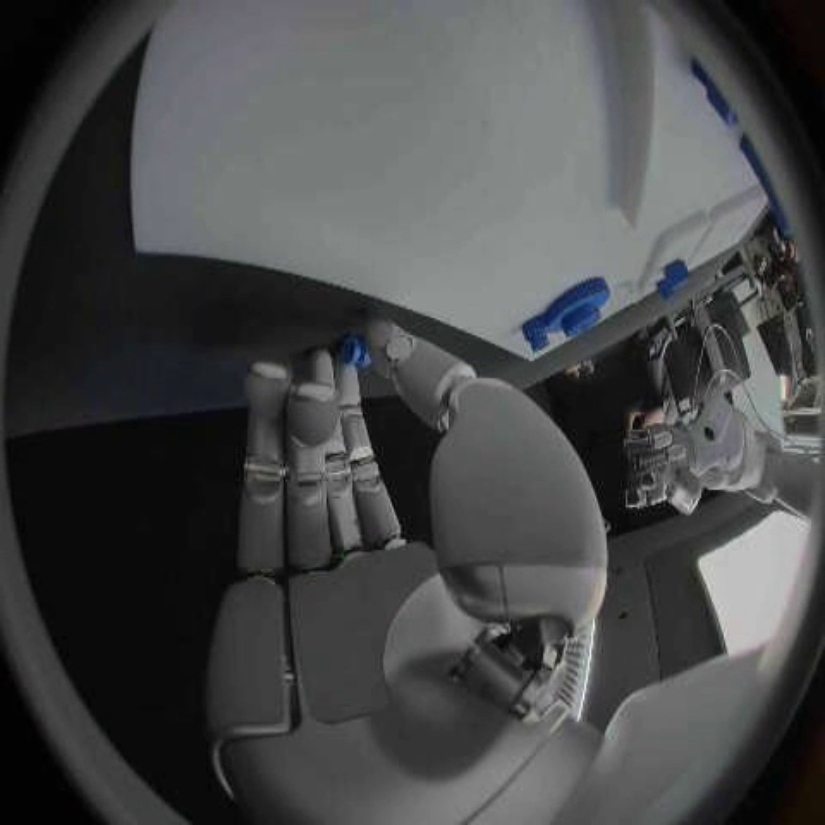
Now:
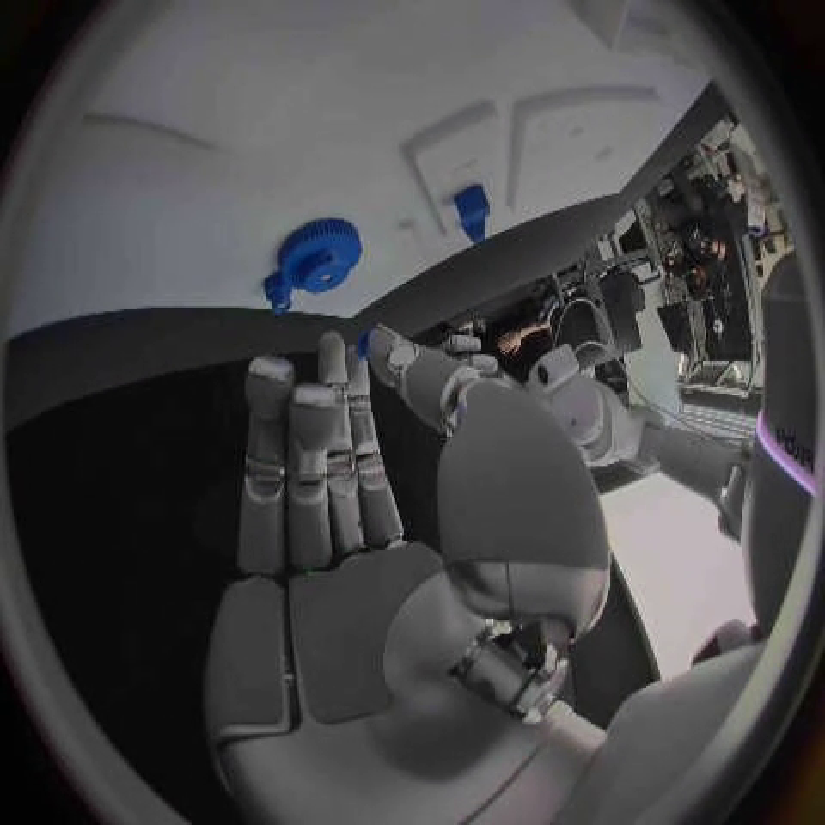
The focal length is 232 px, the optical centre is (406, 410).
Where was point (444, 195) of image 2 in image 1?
[660, 266]
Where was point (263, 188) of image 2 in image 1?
[593, 246]
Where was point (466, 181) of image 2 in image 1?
[674, 257]
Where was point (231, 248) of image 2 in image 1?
[540, 285]
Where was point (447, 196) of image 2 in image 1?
[660, 267]
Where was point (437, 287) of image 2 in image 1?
[596, 333]
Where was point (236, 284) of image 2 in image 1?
[509, 318]
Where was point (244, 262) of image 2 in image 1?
[533, 299]
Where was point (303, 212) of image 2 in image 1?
[592, 269]
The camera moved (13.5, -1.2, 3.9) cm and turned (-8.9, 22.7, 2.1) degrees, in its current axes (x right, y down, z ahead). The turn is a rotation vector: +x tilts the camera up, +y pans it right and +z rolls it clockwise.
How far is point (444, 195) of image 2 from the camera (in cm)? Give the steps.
In image 1: (660, 266)
Lens distortion: too large to triangulate
Depth ≈ 13.2 cm
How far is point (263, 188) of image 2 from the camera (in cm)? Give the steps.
In image 1: (593, 246)
Lens distortion: too large to triangulate
Depth ≈ 8.0 cm
